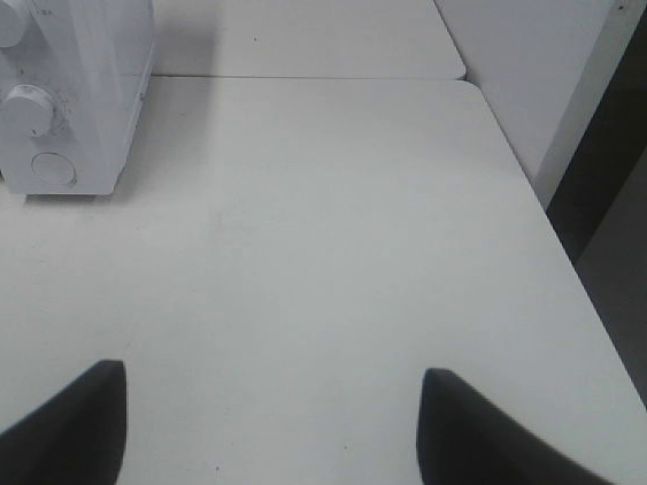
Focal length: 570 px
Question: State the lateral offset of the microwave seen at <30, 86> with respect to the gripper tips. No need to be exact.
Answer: Left 18 centimeters

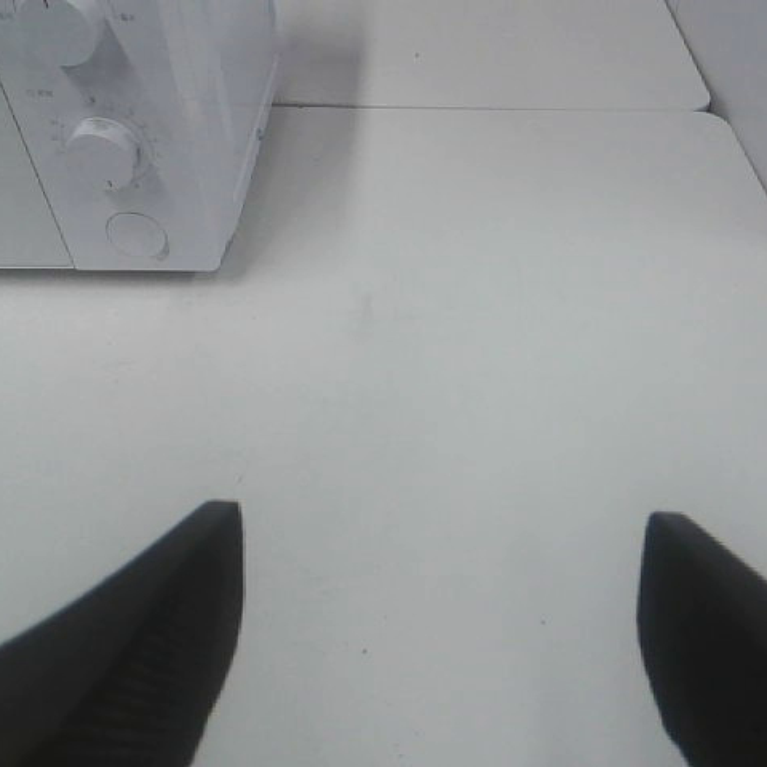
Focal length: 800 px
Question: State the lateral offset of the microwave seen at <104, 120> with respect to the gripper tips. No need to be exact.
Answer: Left 18 centimeters

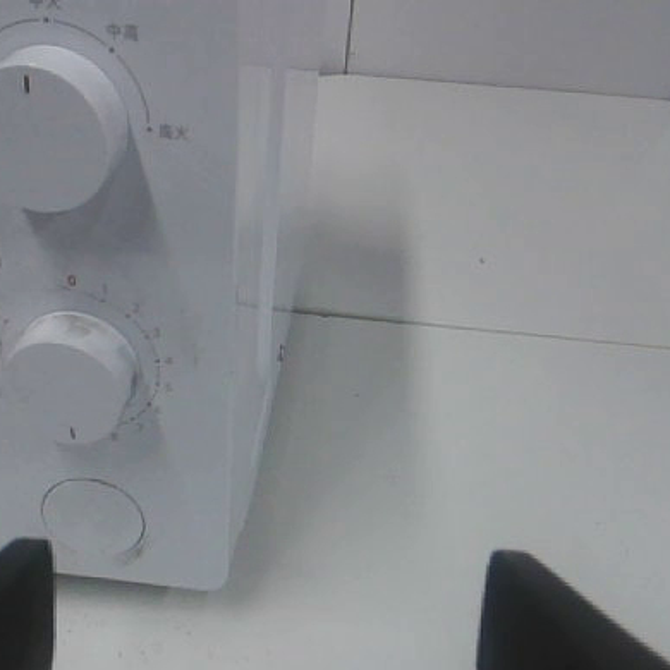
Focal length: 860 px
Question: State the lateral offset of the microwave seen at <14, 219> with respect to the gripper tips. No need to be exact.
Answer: Left 7 centimeters

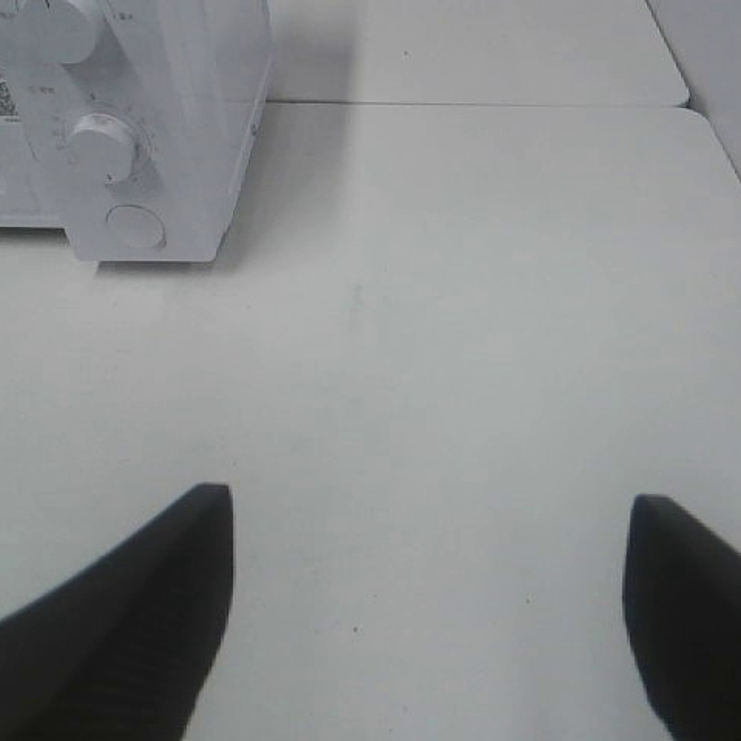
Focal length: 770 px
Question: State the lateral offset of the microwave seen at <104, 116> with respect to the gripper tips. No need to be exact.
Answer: Left 18 centimeters

